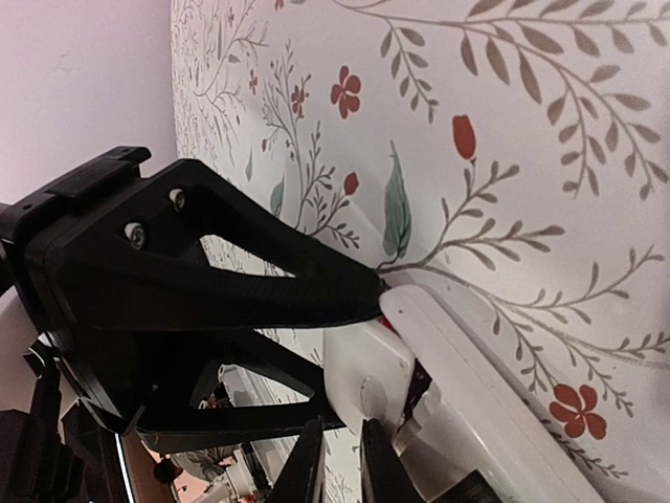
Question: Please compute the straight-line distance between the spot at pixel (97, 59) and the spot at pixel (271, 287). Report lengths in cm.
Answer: 65.6

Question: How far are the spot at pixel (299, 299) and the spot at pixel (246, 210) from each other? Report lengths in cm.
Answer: 3.7

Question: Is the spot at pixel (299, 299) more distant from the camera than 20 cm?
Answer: No.

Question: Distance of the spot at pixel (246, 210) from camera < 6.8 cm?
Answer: No.

